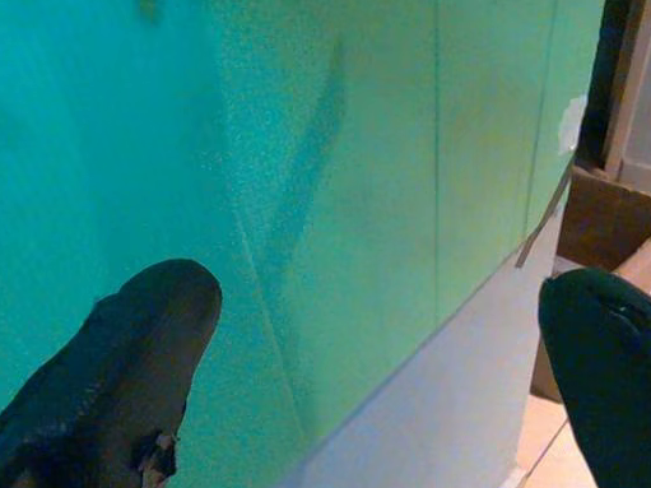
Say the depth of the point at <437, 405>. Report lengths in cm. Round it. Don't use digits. forty-one centimetres
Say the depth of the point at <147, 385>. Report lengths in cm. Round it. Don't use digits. seven centimetres
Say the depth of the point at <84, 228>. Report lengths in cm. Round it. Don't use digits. fifteen centimetres
